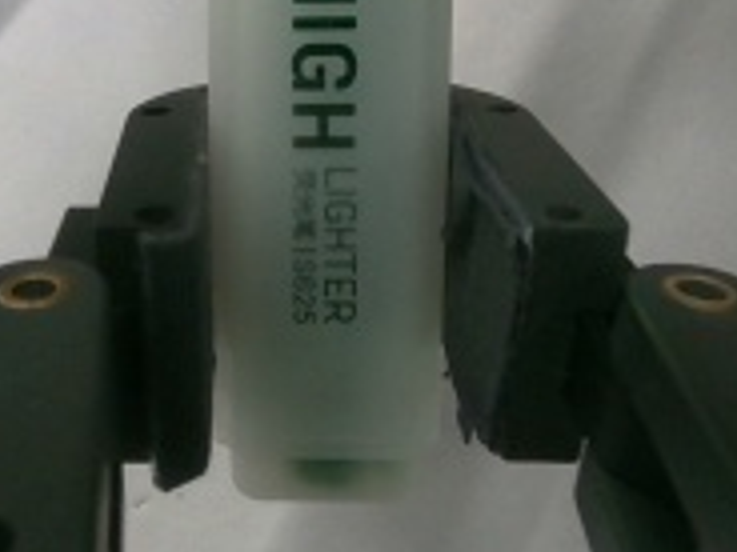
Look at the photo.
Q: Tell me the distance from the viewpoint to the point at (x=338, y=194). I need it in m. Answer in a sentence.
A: The camera is separated from the point at (x=338, y=194) by 0.087 meters.
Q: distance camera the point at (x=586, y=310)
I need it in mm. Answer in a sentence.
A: The distance between the lens and the point at (x=586, y=310) is 82 millimeters.
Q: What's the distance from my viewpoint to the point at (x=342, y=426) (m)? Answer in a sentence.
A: The depth of the point at (x=342, y=426) is 0.091 meters.
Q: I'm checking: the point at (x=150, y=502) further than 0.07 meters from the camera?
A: Yes
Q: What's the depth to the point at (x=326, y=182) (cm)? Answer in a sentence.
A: The camera sees the point at (x=326, y=182) at a depth of 8.6 centimeters.
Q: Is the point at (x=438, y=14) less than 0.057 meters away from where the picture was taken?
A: No
